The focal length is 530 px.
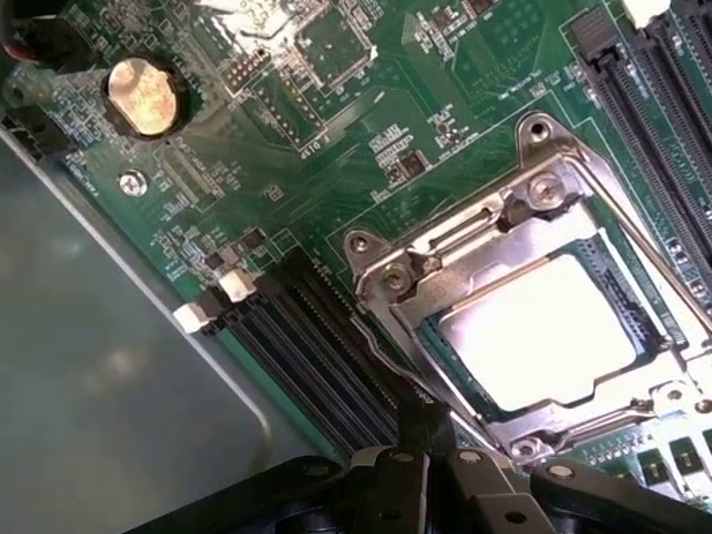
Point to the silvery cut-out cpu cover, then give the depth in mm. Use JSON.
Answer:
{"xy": [449, 283], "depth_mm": 141}

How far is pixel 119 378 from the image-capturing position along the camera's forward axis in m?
0.147

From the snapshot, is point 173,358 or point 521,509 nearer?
point 521,509

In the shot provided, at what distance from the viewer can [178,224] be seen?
0.533 ft

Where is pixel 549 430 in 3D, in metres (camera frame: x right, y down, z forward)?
(0.059, 0.050, 0.158)

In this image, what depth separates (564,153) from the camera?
4.84 inches

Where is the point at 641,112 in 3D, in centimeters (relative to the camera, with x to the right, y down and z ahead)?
(6.4, -3.5, 11.6)

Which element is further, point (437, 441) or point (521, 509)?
point (437, 441)

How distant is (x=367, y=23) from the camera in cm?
12.5

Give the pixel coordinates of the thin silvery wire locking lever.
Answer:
(379, 351)

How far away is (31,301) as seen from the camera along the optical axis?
138 mm

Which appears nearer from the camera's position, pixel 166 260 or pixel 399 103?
pixel 399 103

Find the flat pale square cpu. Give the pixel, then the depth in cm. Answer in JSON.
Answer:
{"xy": [542, 328], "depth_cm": 14.0}

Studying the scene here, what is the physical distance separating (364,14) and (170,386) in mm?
116

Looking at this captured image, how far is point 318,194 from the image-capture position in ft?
0.482

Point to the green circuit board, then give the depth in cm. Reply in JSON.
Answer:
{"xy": [394, 88], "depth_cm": 13.0}

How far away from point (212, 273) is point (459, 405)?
87 mm

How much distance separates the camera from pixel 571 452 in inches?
6.51

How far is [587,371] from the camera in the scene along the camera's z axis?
143mm

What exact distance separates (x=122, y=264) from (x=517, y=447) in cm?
13.4

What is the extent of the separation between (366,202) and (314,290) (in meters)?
0.030
